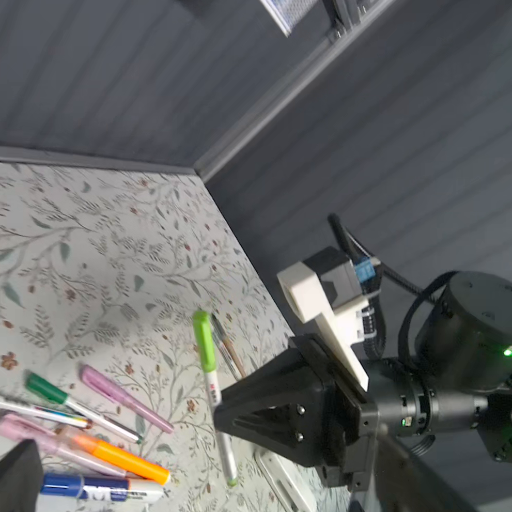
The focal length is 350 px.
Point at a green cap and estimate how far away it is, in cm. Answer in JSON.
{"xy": [37, 385], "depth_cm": 34.3}
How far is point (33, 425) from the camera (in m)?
0.323
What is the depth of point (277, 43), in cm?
66.3
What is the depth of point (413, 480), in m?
0.077
